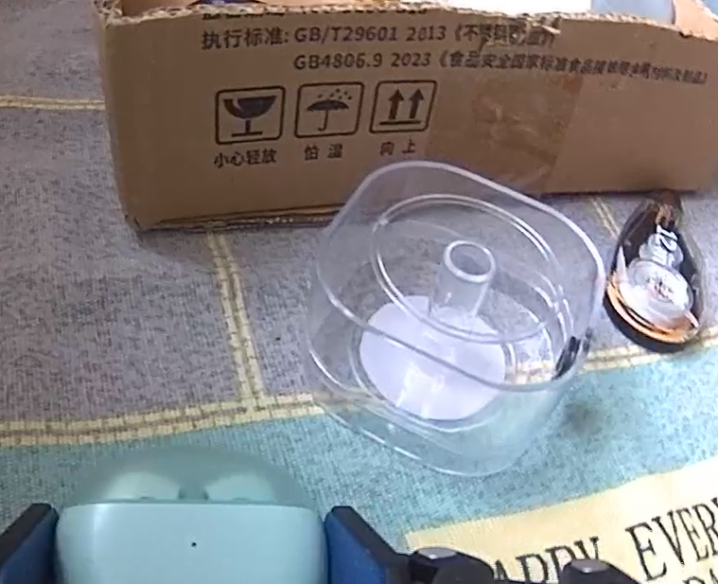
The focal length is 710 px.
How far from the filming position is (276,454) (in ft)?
0.590

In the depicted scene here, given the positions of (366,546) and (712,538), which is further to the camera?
(712,538)

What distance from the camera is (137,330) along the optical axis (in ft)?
0.649

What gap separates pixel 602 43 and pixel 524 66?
3.1cm

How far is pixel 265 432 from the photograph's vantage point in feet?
0.604

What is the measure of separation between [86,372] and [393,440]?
0.087 meters

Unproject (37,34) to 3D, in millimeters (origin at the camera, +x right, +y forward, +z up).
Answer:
(-150, 304, 130)

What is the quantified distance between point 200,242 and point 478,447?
109mm

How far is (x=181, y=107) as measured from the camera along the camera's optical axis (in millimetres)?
192

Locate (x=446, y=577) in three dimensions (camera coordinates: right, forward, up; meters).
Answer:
(0.014, 0.096, -0.040)

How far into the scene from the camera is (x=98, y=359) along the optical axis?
0.189 meters

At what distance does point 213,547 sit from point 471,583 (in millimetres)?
55

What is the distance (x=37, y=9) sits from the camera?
1.069ft

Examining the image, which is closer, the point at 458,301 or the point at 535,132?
the point at 458,301

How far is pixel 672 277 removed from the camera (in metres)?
0.241

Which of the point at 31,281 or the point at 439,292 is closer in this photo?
the point at 439,292

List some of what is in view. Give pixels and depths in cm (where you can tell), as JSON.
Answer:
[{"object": "open cardboard box", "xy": [391, 115], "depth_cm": 21.9}, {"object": "clear plastic container", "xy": [452, 327]}, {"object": "correction tape dispenser", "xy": [656, 284], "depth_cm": 23.5}, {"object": "pale blue earbud case", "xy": [188, 569], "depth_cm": 12.3}]

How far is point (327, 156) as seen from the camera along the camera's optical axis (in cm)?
22.3
